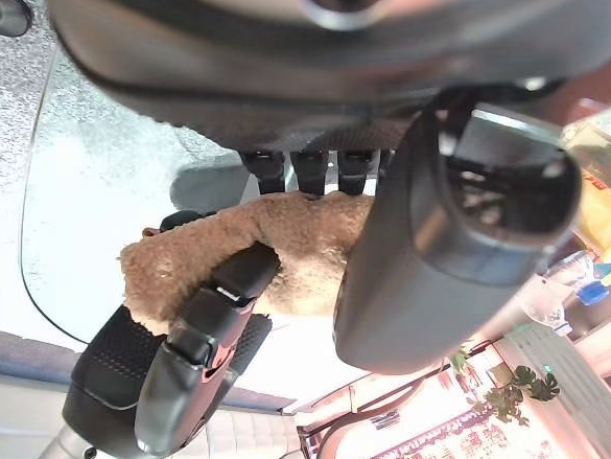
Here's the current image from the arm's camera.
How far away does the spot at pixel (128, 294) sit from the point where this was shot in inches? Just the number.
6.9
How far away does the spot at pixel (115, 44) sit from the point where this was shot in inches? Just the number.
1.9
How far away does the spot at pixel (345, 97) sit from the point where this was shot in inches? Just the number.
2.1
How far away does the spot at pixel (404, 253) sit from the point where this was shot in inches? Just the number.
2.4
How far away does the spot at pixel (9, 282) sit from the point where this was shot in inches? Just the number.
34.5
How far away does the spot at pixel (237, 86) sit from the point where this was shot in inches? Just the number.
2.1
